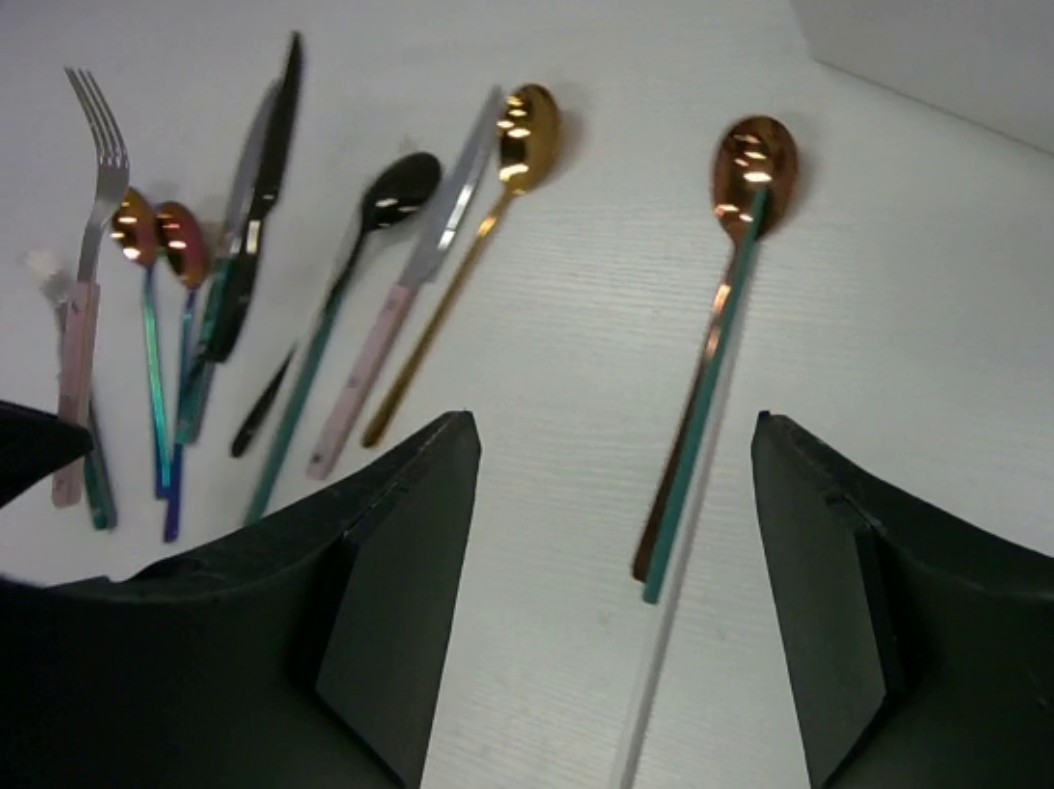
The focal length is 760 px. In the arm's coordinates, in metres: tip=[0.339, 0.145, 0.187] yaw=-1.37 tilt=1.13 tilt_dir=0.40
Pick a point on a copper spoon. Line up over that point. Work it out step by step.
Copper spoon: pixel (749, 172)
Where the gripper would land: (788, 468)
Error right in the picture ≈ -0.005 m
Error up in the picture ≈ 0.124 m
Picture right, in the arm's axes = (cos(yaw), sin(yaw)) = (cos(-1.37), sin(-1.37)) = (0.199, -0.980)
Picture up, in the arm's axes = (-sin(yaw), cos(yaw)) = (0.980, 0.199)
Move = error right × picture right + error up × picture up = -0.005 × (0.199, -0.980) + 0.124 × (0.980, 0.199) = (0.121, 0.030) m
New position = tip + move = (0.339, 0.145) + (0.121, 0.030) = (0.460, 0.175) m
Distance to move = √(0.121² + 0.030²) = 0.125 m
Lined up already (within 0.02 m)? 0.125 ≥ 0.02, so no
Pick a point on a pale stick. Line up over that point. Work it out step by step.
Pale stick: pixel (647, 703)
Where the gripper would land: (788, 468)
Error right in the picture ≈ -0.064 m
Error up in the picture ≈ -0.096 m
Picture right, in the arm's axes = (cos(yaw), sin(yaw)) = (cos(-1.37), sin(-1.37)) = (0.199, -0.980)
Picture up, in the arm's axes = (-sin(yaw), cos(yaw)) = (0.980, 0.199)
Move = error right × picture right + error up × picture up = -0.064 × (0.199, -0.980) + (-0.096) × (0.980, 0.199) = (-0.107, 0.044) m
New position = tip + move = (0.339, 0.145) + (-0.107, 0.044) = (0.232, 0.189) m
Distance to move = √((-0.107)² + 0.044²) = 0.116 m
Lined up already (within 0.02 m)? 0.116 ≥ 0.02, so no
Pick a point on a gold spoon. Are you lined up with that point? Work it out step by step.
Gold spoon: pixel (518, 134)
Where the gripper would land: (788, 468)
Error right in the picture ≈ -0.119 m
Error up in the picture ≈ 0.163 m
Picture right, in the arm's axes = (cos(yaw), sin(yaw)) = (cos(-1.37), sin(-1.37)) = (0.199, -0.980)
Picture up, in the arm's axes = (-sin(yaw), cos(yaw)) = (0.980, 0.199)
Move = error right × picture right + error up × picture up = -0.119 × (0.199, -0.980) + 0.163 × (0.980, 0.199) = (0.136, 0.149) m
New position = tip + move = (0.339, 0.145) + (0.136, 0.149) = (0.475, 0.294) m
Distance to move = √(0.136² + 0.149²) = 0.202 m
Lined up (within 0.02 m)? 0.202 ≥ 0.02, so no
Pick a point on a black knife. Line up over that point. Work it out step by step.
Black knife: pixel (261, 172)
Where the gripper would land: (788, 468)
Error right in the picture ≈ -0.312 m
Error up in the picture ≈ 0.186 m
Picture right, in the arm's axes = (cos(yaw), sin(yaw)) = (cos(-1.37), sin(-1.37)) = (0.199, -0.980)
Picture up, in the arm's axes = (-sin(yaw), cos(yaw)) = (0.980, 0.199)
Move = error right × picture right + error up × picture up = -0.312 × (0.199, -0.980) + 0.186 × (0.980, 0.199) = (0.120, 0.343) m
New position = tip + move = (0.339, 0.145) + (0.120, 0.343) = (0.459, 0.488) m
Distance to move = √(0.120² + 0.343²) = 0.363 m
Lined up already (within 0.02 m)? 0.363 ≥ 0.02, so no
